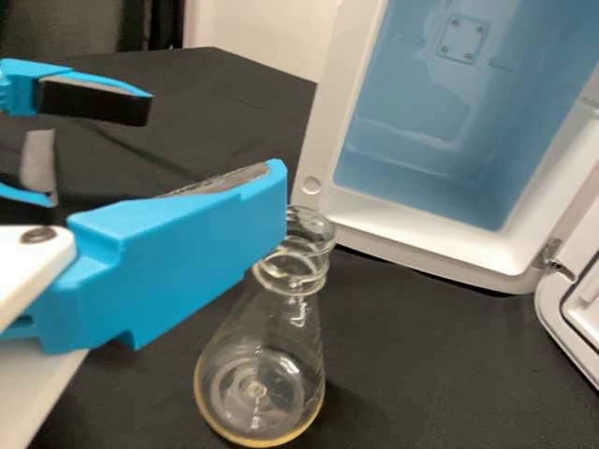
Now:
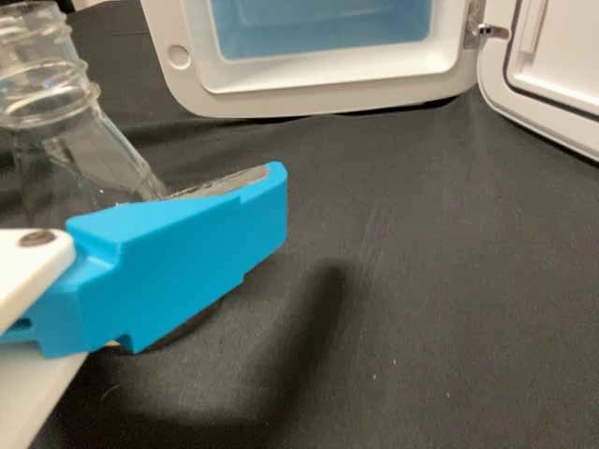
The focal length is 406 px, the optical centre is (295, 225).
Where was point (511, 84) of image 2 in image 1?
[563, 315]
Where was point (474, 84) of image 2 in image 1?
[531, 293]
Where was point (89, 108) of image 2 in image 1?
[314, 285]
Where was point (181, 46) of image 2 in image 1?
[315, 178]
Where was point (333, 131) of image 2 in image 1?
[410, 287]
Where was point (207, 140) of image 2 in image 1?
hidden
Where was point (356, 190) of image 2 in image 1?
[427, 359]
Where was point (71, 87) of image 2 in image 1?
[314, 274]
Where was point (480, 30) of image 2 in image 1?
[552, 263]
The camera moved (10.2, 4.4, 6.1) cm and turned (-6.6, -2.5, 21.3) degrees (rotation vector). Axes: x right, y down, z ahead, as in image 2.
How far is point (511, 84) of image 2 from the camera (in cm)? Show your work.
In image 1: (563, 315)
Lens distortion: small
With the camera's turn undone = (563, 315) rotated by (6.6, 2.5, -21.3) degrees = (594, 161)
Shift in x = 594 - 511 = 83 px
Pixels from centre = 594 - 295 = 299 px
Depth = (focal length * move right - pixels from centre * move ahead) / shift = (406 * 10.2 - 299 * 6.1) / 83 = (4141.2 - 1823.9) / 83 = 2317.3 / 83 = 27.9 cm
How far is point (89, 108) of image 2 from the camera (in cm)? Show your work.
In image 1: (314, 285)
Lens distortion: small
With the camera's turn undone = (314, 285) rotated by (6.6, 2.5, -21.3) degrees = (343, 225)
Shift in x = 343 - 89 = 254 px
Pixels from centre = 343 - 295 = 48 px
Depth = (focal length * move right - pixels from centre * move ahead) / shift = (406 * 10.2 - 48 * 6.1) / 254 = (4141.2 - 292.8) / 254 = 3848.4 / 254 = 15.2 cm
